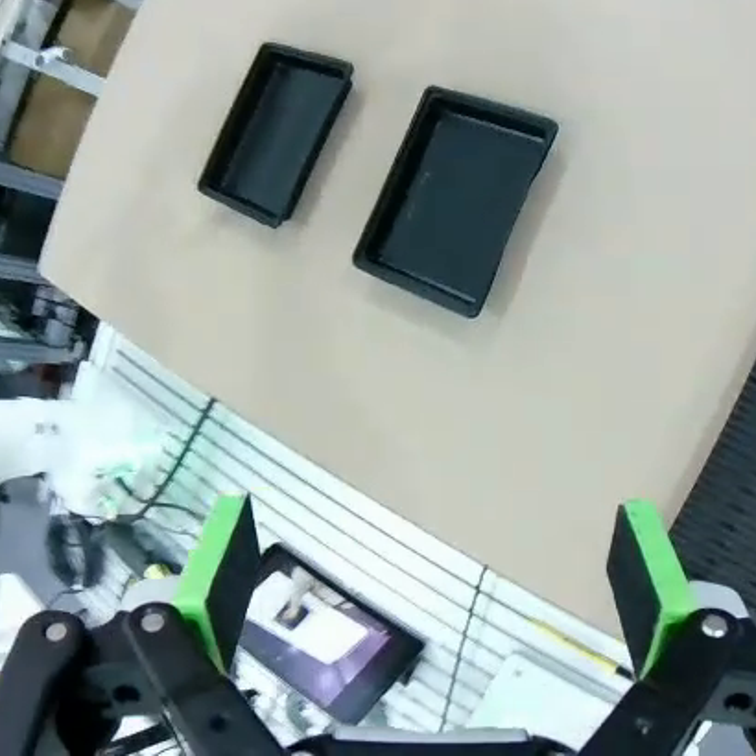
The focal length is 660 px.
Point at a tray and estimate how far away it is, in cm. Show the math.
Position in the image: (471, 155)
Opposite edges: (392, 168), (514, 220)
Span in pixels = √((514 - 392)² + (220 - 168)²) = 133 px
Real span ≈ 12.6 cm
Depth = focal length × real span / span in pixels = 660 × 12.6 / 133 = 62.5 cm
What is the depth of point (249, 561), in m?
0.13
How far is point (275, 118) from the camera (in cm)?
71.3
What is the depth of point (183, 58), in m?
0.80
